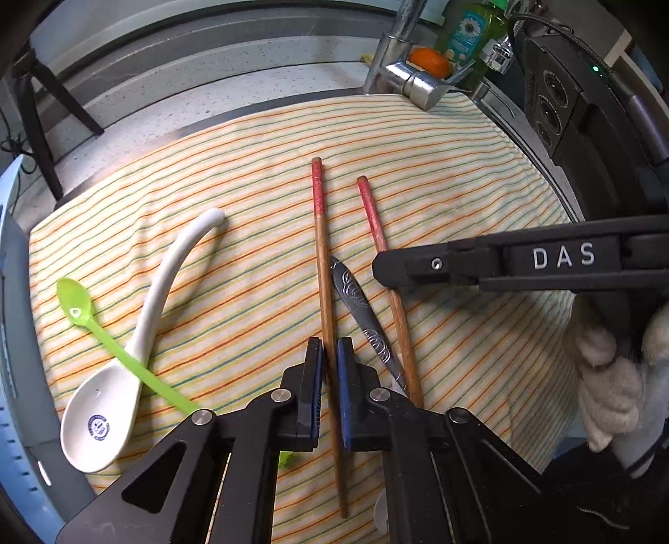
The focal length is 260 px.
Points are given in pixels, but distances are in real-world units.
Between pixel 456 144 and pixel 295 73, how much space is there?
238 millimetres

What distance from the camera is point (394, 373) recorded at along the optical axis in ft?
0.422

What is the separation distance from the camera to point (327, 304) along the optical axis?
0.132 metres

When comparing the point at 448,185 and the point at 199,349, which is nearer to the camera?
the point at 199,349

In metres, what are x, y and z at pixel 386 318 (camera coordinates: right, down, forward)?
(0.032, 0.022, 0.140)

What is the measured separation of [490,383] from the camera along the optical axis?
0.134 m

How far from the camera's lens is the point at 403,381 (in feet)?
0.418

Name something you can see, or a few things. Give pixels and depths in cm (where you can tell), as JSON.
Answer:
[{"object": "faucet", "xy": [412, 82], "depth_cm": 20.4}, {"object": "green plastic spoon", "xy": [104, 334]}, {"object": "white ceramic spoon", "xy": [138, 347], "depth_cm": 10.1}, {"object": "striped cloth", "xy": [460, 176], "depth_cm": 19.3}, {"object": "metal spoon", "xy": [363, 317], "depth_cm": 13.7}]

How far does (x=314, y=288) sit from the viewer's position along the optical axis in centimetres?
13.8

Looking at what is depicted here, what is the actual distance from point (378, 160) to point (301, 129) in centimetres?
6.5

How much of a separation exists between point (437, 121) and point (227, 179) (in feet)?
0.722

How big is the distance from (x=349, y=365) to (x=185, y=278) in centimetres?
9.7

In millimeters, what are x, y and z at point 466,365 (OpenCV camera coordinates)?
(85, 53, 137)

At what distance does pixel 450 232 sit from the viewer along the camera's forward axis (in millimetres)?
167

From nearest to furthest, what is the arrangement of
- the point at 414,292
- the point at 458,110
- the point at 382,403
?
the point at 382,403 < the point at 414,292 < the point at 458,110

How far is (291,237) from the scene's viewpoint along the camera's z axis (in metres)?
0.145

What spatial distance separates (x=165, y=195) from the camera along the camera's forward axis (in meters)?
0.138

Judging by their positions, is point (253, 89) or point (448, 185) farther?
point (253, 89)
